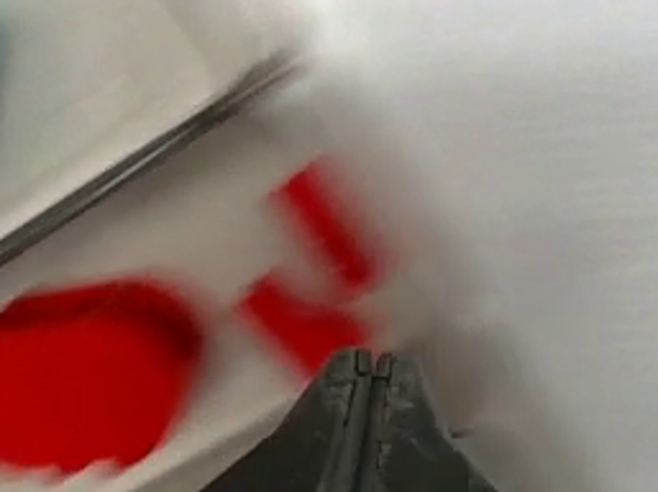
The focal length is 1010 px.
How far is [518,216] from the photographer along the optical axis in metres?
0.253

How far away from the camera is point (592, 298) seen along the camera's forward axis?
0.256 m

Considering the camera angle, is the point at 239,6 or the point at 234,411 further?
the point at 234,411

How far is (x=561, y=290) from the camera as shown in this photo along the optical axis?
0.257 metres

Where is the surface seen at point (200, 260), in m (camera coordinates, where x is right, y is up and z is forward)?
(-0.033, -0.004, 0.268)

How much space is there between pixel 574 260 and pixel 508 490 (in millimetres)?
69

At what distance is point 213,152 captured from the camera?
25.9cm

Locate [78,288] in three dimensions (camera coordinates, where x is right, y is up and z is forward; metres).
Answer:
(-0.066, -0.011, 0.275)

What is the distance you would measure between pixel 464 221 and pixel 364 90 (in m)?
0.041

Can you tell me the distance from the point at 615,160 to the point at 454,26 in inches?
2.03

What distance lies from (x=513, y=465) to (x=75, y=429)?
115mm

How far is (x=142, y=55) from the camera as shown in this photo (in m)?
0.254

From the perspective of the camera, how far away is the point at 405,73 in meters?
0.246

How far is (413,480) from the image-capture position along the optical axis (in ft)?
0.308

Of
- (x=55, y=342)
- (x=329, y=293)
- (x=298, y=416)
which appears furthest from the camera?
(x=329, y=293)

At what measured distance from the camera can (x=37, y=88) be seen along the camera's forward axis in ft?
0.856

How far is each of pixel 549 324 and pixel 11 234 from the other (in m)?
0.144

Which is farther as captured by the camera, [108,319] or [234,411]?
[234,411]

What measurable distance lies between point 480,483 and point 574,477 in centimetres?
19.0

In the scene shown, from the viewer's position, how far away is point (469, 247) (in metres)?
0.257

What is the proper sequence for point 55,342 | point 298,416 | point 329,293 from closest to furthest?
point 298,416 → point 55,342 → point 329,293

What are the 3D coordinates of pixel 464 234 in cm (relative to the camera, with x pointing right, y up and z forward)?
(3.5, 0.3, 25.6)

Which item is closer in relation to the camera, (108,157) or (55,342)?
(55,342)
